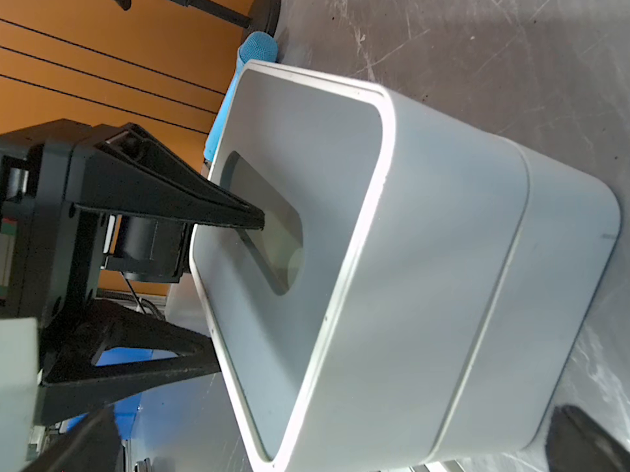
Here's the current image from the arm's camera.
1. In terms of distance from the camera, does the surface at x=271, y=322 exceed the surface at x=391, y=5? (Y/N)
N
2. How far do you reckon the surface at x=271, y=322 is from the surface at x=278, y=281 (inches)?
0.6 inches
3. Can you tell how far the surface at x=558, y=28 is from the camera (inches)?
8.1 inches
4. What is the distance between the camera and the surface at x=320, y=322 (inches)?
5.4 inches
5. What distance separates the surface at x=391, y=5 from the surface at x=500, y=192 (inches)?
10.4 inches
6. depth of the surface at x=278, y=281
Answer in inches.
6.5 inches
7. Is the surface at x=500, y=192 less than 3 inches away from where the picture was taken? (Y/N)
N
